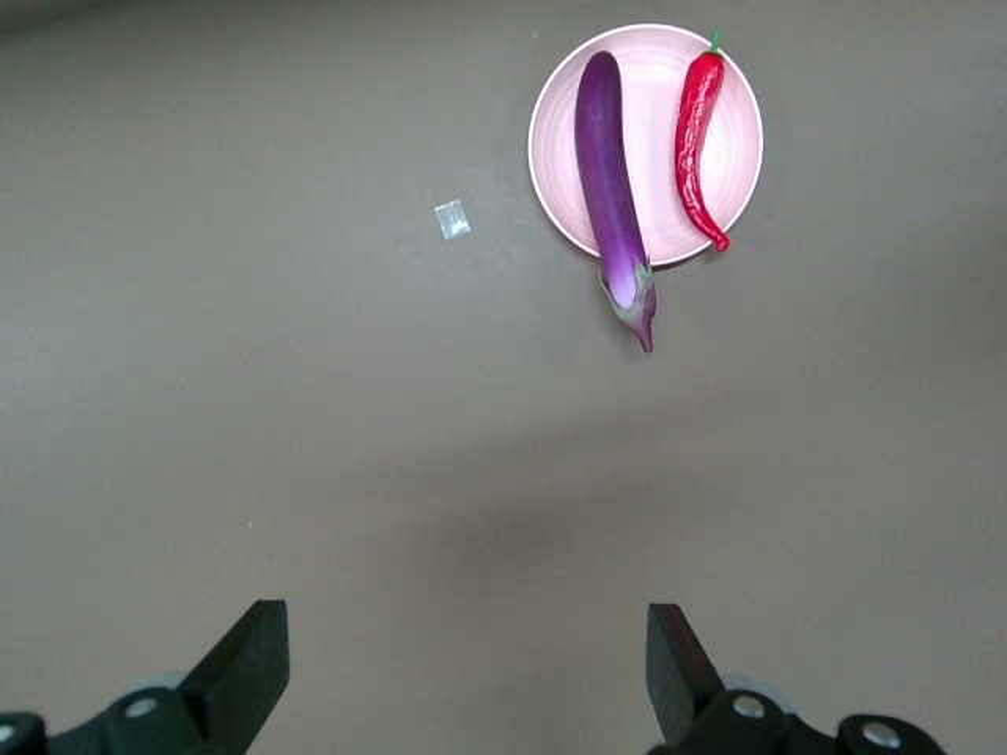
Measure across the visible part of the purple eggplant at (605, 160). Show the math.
Real size ≈ 22.1 cm
Opposite edges: (589, 60), (633, 330)
Size in pixels = √((633 - 589)² + (330 - 60)²) = 274 px
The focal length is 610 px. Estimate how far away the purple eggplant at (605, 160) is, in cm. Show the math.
Depth = focal length · real size / size in pixels = 610 · 22.1 / 274 = 49.2 cm
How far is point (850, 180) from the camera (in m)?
0.535
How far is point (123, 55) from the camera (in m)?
0.538
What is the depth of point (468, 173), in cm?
54.3
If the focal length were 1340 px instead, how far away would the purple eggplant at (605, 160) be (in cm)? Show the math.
Depth = focal length · real size / size in pixels = 1340 · 22.1 / 274 = 108.1 cm
